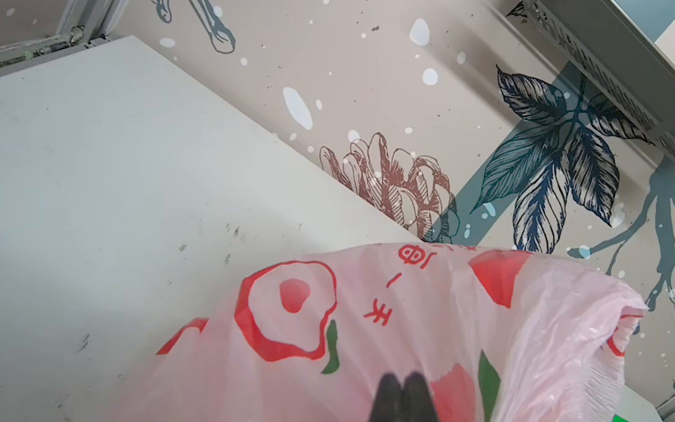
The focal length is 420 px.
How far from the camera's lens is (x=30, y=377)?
0.900ft

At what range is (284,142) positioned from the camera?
647mm

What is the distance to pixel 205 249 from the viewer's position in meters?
0.408

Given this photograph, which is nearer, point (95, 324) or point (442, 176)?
point (95, 324)

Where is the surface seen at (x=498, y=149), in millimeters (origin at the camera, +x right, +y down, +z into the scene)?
(255, -91, 624)

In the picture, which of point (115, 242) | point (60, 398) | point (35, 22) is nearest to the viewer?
point (60, 398)

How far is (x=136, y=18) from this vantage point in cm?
58.2

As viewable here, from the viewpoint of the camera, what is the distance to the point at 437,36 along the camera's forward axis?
554 millimetres

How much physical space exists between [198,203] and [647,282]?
76.2cm

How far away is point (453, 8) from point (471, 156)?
213 millimetres

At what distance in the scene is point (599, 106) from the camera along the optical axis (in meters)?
0.575

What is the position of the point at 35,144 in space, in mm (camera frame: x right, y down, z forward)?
(-241, -54, 377)

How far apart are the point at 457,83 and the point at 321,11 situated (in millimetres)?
215

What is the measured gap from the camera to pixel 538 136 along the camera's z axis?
60.7cm

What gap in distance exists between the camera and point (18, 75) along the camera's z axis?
1.367 ft

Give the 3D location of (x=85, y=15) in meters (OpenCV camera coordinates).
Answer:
(-0.315, -0.236, 0.560)

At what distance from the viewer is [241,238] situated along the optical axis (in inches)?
17.49

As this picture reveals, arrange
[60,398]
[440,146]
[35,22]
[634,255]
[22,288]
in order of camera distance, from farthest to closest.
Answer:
[634,255], [440,146], [35,22], [22,288], [60,398]

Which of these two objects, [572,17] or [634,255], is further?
[634,255]

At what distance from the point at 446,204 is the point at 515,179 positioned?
11.9 centimetres

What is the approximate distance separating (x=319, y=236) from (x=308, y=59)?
23.6 cm

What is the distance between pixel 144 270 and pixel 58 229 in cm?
6.4

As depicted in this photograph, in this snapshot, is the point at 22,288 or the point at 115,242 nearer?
the point at 22,288
